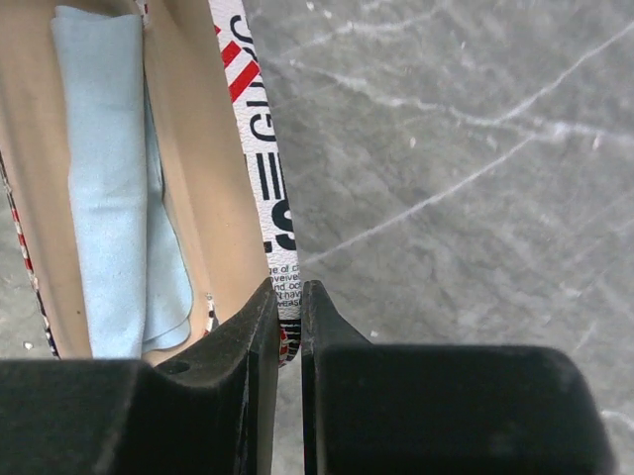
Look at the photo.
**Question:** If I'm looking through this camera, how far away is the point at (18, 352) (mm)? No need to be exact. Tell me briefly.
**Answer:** Roughly 175 mm.

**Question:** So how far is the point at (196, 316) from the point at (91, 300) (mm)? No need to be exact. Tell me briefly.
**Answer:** Somewhere around 43 mm.

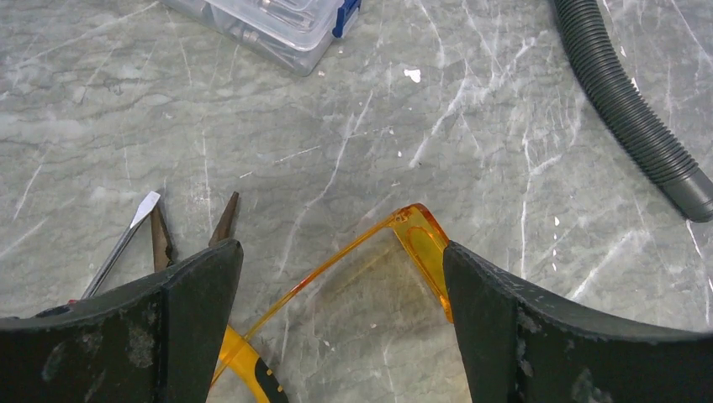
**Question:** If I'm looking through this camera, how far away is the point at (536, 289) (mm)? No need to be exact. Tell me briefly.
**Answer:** Roughly 93 mm.

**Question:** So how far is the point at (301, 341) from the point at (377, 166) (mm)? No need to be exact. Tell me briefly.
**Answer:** Somewhere around 110 mm.

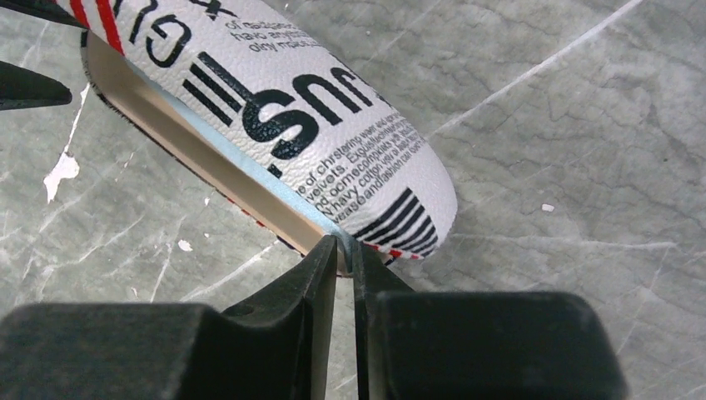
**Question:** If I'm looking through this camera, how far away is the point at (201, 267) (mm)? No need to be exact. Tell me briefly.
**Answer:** Roughly 187 mm.

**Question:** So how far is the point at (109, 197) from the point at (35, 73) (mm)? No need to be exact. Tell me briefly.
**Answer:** Somewhere around 69 mm.

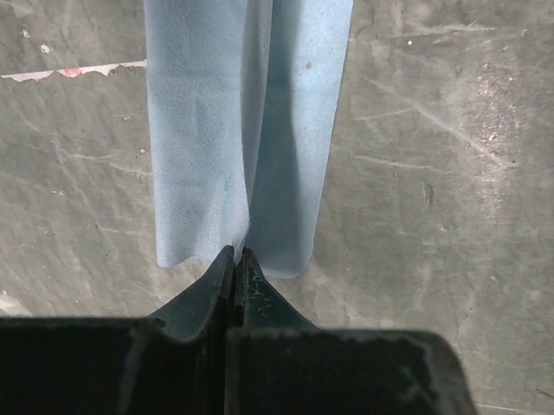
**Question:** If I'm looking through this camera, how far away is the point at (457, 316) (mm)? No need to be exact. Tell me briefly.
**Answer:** Roughly 147 mm.

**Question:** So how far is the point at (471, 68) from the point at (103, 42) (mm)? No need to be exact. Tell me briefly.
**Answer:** Somewhere around 123 mm.

